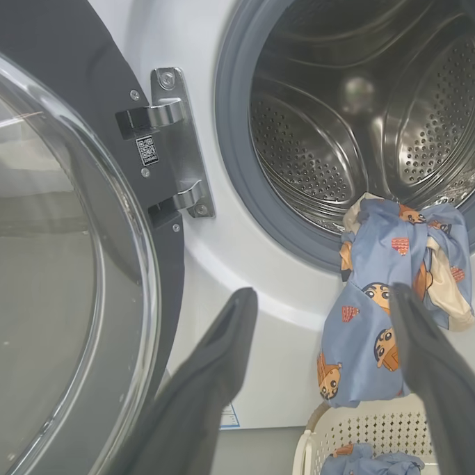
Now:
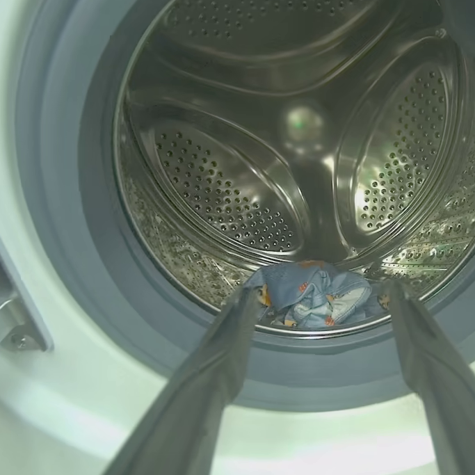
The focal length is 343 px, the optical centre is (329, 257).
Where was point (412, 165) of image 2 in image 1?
[448, 125]
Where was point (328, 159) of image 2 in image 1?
[378, 120]
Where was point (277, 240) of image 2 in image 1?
[334, 192]
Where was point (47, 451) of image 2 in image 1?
[205, 286]
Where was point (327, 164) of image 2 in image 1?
[377, 124]
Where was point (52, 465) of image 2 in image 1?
[206, 298]
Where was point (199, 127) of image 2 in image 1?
[277, 96]
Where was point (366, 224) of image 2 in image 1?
[408, 178]
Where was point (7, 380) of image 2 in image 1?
[188, 236]
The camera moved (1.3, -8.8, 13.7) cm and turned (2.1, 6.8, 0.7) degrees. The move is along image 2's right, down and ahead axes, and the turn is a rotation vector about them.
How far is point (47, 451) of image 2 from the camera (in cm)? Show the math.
Match in image 1: (205, 286)
Lens distortion: too large to triangulate
Depth by eye ≈ 23.4 cm
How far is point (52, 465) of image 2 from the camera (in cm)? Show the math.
Match in image 1: (206, 298)
Lens distortion: too large to triangulate
Depth by eye ≈ 24.1 cm
